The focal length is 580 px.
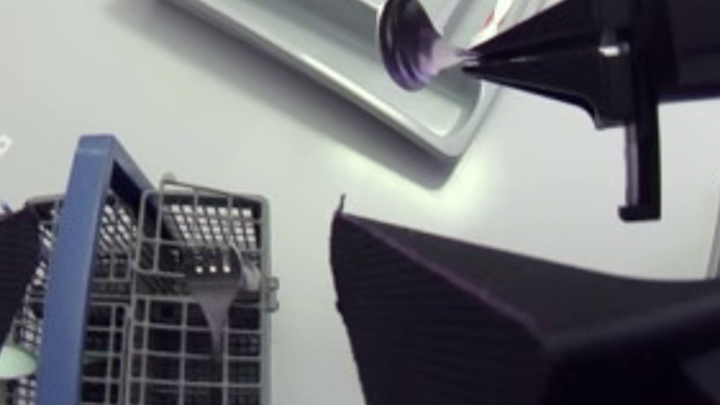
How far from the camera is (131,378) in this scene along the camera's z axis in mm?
271

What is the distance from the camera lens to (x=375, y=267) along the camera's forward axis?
9.0 centimetres

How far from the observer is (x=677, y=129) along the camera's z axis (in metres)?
0.517

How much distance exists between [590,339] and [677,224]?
514mm

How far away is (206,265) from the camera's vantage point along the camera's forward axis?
0.993 ft

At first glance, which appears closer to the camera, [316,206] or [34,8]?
[316,206]

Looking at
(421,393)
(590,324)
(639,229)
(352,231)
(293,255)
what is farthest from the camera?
(639,229)

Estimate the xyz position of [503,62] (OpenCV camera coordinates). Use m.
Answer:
(0.073, -0.065, 0.278)

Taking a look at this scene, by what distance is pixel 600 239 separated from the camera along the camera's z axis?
1.535ft

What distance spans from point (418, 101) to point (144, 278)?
0.291 m

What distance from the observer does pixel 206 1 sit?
45.6cm

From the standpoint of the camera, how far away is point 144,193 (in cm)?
28.6

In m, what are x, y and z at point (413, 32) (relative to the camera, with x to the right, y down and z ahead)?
(0.025, -0.073, 0.247)

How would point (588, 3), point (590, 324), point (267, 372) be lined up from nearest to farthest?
point (590, 324) → point (588, 3) → point (267, 372)

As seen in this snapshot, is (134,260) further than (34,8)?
No

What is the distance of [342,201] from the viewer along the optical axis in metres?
0.446

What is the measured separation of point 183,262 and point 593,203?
1.136ft

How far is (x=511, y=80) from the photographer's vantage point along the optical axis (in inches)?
10.85

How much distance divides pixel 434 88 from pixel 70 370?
0.395 meters

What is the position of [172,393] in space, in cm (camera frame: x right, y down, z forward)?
(-8.9, 10.2, 27.8)

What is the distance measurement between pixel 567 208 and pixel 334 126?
0.213 meters

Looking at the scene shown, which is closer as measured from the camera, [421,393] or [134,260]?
[421,393]

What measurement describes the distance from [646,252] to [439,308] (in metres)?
0.469
